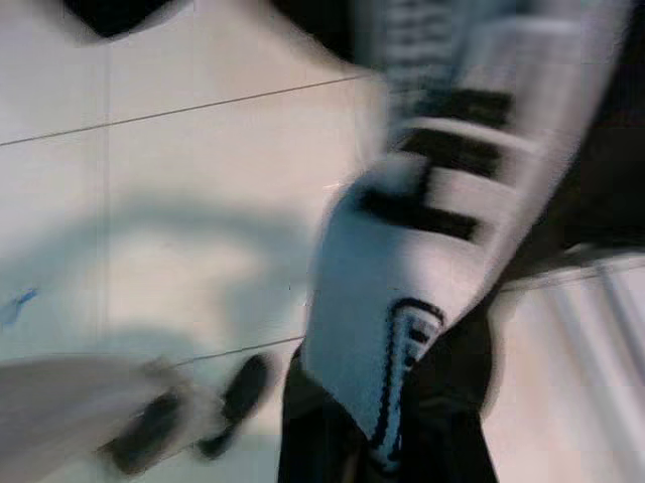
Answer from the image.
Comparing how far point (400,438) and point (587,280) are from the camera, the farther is point (587,280).
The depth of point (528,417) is 61.4 cm.
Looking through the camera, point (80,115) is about 90.1 cm away.
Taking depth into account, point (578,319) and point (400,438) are 70.7 cm apart.
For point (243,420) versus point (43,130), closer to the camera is point (243,420).
